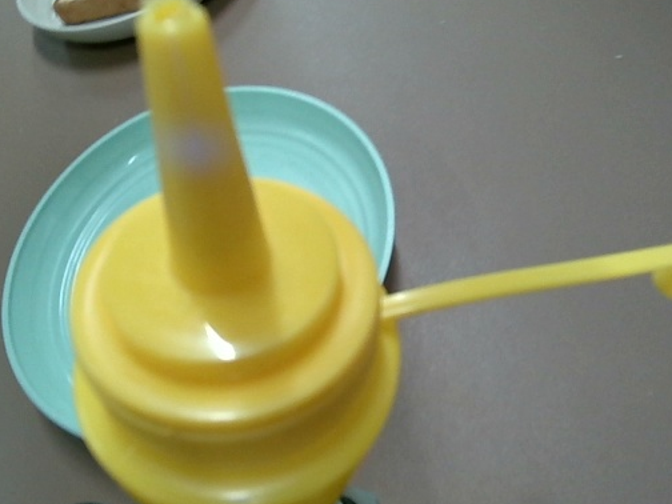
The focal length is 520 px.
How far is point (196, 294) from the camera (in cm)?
7.2
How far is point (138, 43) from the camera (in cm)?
38.3
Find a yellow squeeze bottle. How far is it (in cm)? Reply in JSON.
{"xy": [238, 351], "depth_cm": 6.8}
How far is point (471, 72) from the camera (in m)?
0.290
